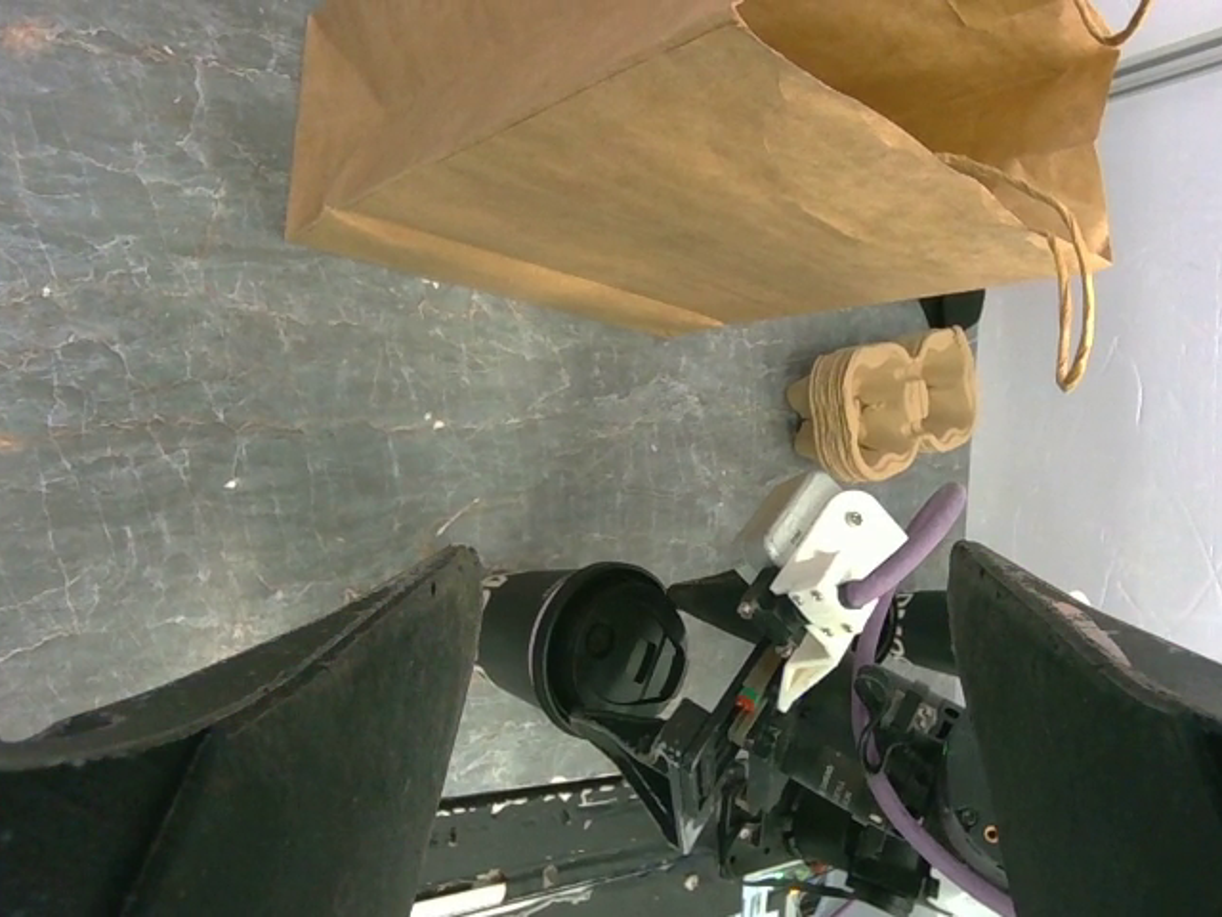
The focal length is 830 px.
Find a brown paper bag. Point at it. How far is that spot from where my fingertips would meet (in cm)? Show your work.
Where the fingertips would meet: pixel (710, 564), depth ≈ 14.9 cm
Brown paper bag: pixel (671, 167), depth ≈ 28.4 cm
Ahead = object depth − fingertip depth = 28.4 − 14.9 = 13.5 cm
Right of the fingertips ≈ -1.5 cm
Down from the fingertips ≈ -12.0 cm
Straight-line distance = √(ahead² + right² + down²) = √(13.5² + (-1.5)² + (-12.0)²) = 18.1 cm
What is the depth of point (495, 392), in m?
0.49
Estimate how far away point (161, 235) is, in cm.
37.0
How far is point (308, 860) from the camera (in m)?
0.09
